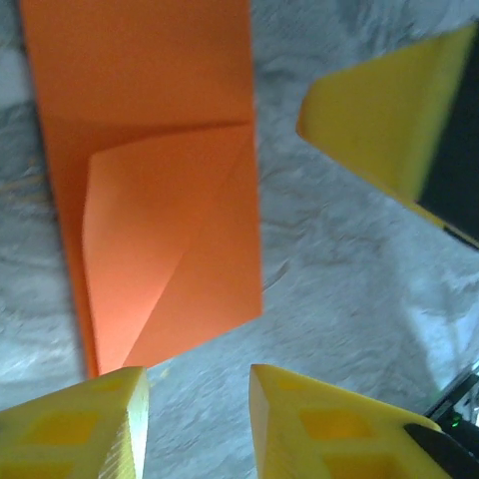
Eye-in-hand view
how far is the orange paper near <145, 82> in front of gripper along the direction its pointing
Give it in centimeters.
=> ~8.7 cm
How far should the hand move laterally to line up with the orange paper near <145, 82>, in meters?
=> Left by 0.020 m
